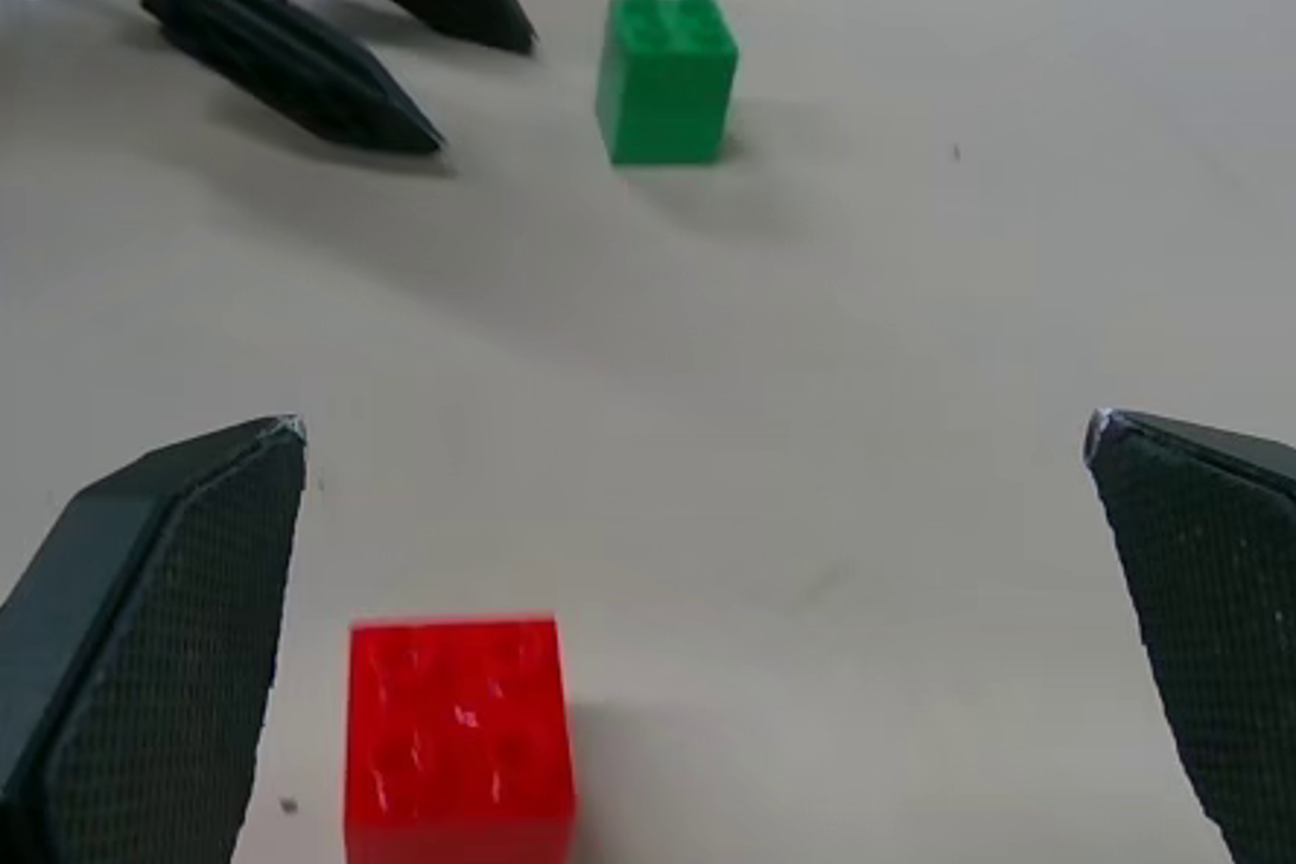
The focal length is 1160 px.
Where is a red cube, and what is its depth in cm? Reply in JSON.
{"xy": [459, 763], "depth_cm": 15.7}
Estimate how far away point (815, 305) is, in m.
0.289
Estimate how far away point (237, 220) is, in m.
0.287
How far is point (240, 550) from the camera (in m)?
0.084
